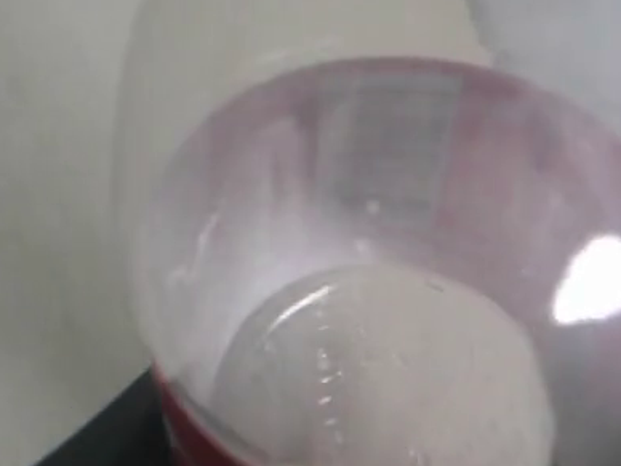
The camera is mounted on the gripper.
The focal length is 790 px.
How far is the surface at (x=74, y=109) from where the picture was taken? Reply in plain English.
Roughly 32.5 centimeters.
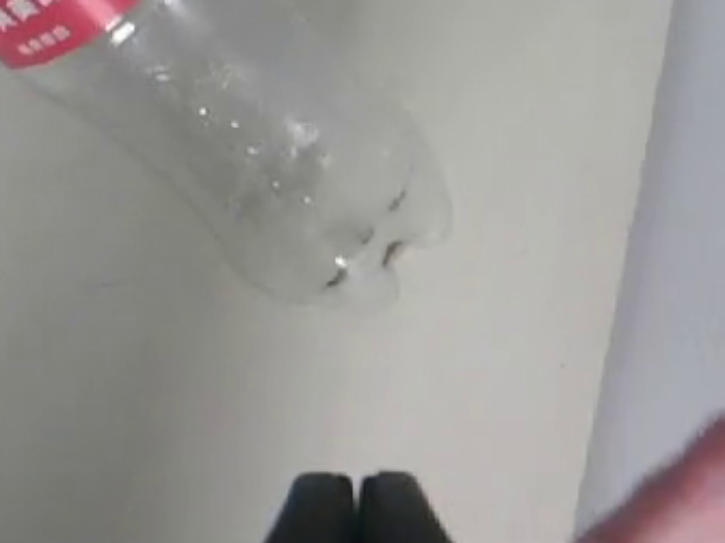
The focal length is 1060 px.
How far is the surface at (x=429, y=50) from where the picture was taken? Reply in plain English.
Roughly 34.7 centimeters.
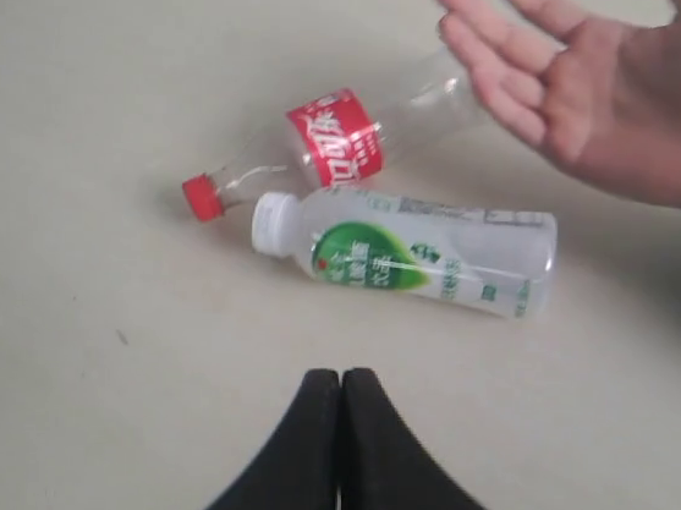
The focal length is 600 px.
How far is the surface at (x=575, y=73) from where the picture was taken? Reply in plain English.
Roughly 30.3 centimeters.
